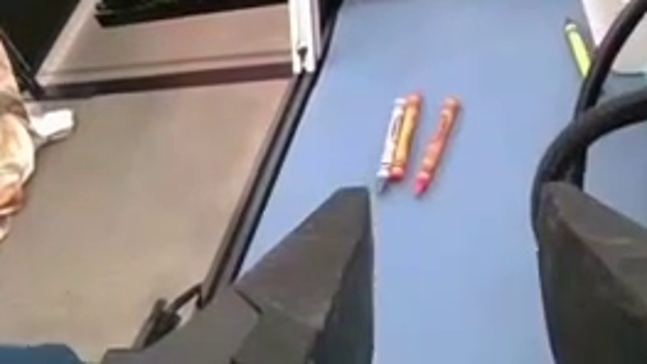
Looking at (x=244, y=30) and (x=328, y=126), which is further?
(x=244, y=30)

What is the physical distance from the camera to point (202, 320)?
7.2 centimetres

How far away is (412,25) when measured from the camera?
672mm

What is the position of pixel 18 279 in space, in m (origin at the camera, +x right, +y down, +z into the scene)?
(-0.706, 0.221, 1.941)

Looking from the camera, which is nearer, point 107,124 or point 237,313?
point 237,313

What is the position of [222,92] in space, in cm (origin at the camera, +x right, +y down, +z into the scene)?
(-27.0, -24.7, 218.0)

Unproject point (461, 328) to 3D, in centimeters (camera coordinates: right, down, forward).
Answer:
(7.9, 8.2, 45.8)

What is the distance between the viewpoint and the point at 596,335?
3.29 inches

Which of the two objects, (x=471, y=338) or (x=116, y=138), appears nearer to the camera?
(x=471, y=338)

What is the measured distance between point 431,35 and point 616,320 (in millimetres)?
593

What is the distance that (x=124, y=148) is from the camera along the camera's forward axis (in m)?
2.15

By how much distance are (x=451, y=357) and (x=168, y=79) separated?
1983 millimetres

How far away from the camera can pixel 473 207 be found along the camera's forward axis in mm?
514

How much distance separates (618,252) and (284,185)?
0.52 metres

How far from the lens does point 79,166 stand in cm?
217.3

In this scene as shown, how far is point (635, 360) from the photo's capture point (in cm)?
7.4

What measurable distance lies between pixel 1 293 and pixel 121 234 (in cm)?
30.5

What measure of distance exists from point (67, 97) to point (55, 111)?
0.12m

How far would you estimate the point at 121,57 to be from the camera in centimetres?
248.6

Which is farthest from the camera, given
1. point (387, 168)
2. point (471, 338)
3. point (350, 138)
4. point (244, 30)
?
point (244, 30)

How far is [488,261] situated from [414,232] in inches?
2.21

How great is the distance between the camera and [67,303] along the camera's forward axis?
1.83 m

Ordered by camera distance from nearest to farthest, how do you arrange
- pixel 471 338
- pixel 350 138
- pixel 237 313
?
pixel 237 313 < pixel 471 338 < pixel 350 138
